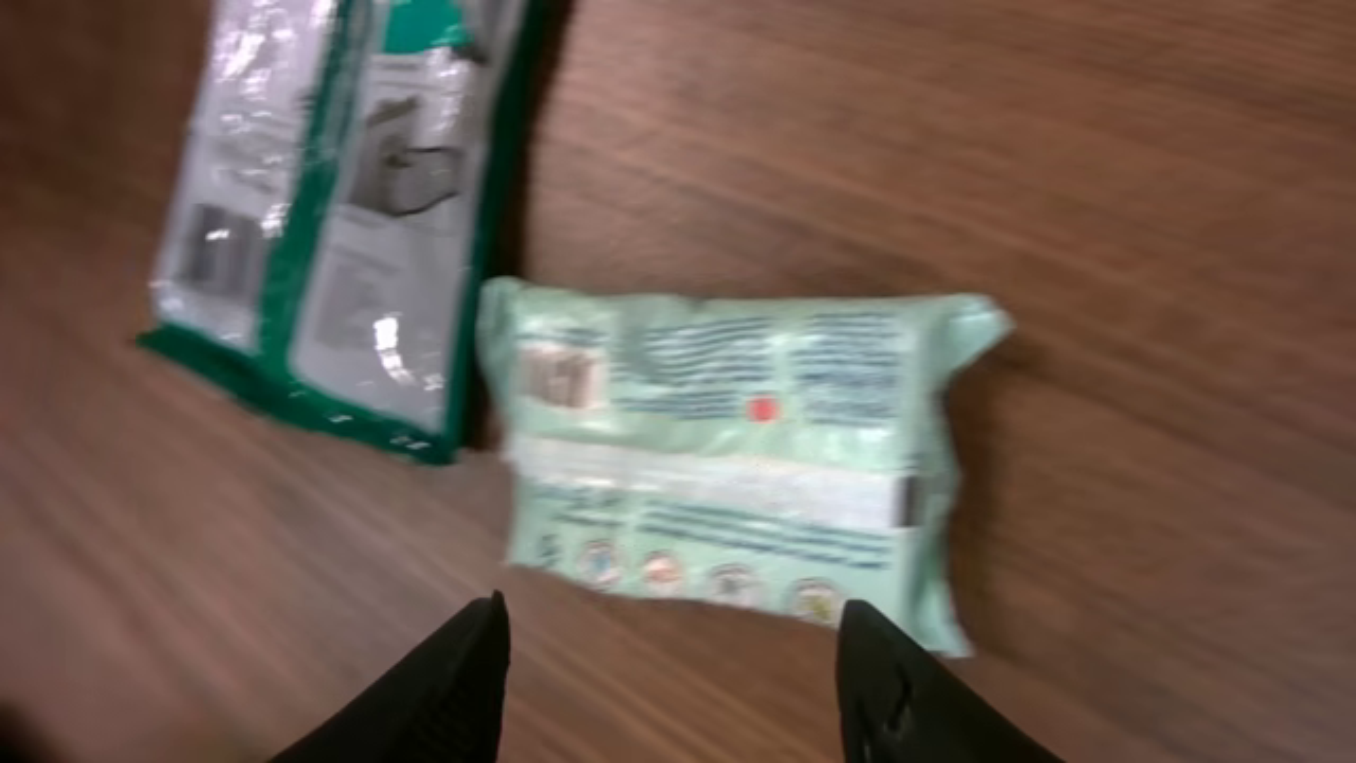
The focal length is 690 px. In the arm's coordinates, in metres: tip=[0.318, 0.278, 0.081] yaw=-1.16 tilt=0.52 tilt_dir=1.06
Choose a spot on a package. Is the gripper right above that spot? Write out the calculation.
Package: pixel (727, 446)
Where the gripper would land: (766, 525)
Gap right in the image ≈ -0.009 m
Gap up in the image ≈ 0.018 m
Image right, in the arm's axes = (cos(yaw), sin(yaw)) = (cos(-1.16), sin(-1.16)) = (0.399, -0.917)
Image up, in the arm's axes = (-sin(yaw), cos(yaw)) = (0.917, 0.399)
Move = gap right × image right + gap up × image up = -0.009 × (0.399, -0.917) + 0.018 × (0.917, 0.399) = (0.013, 0.015) m
Target = tip + move = (0.318, 0.278) + (0.013, 0.015) = (0.331, 0.293) m
Distance to move = √(0.013² + 0.015²) = 0.01985 m
Lined up (within 0.02 m)? 0.01985 < 0.02, so yes
